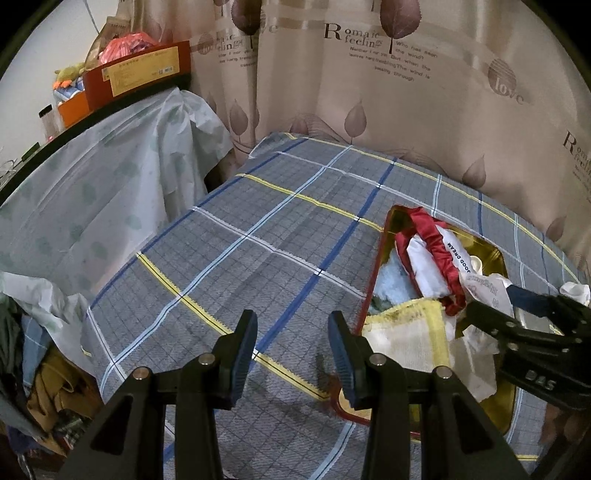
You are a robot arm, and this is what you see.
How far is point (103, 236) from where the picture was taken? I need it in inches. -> 19.9in
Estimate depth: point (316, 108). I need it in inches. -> 18.3in
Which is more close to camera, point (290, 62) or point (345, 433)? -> point (345, 433)
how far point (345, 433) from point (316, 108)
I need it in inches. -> 23.5in
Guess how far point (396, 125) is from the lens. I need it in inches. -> 15.1in
